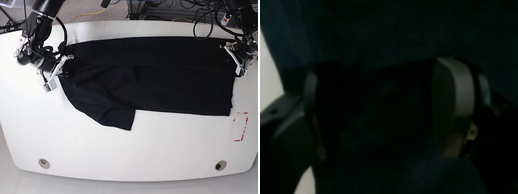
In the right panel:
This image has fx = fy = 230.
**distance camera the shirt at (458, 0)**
0.106 meters

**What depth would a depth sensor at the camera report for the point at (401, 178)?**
0.120 meters

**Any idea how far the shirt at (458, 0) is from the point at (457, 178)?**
0.089 meters

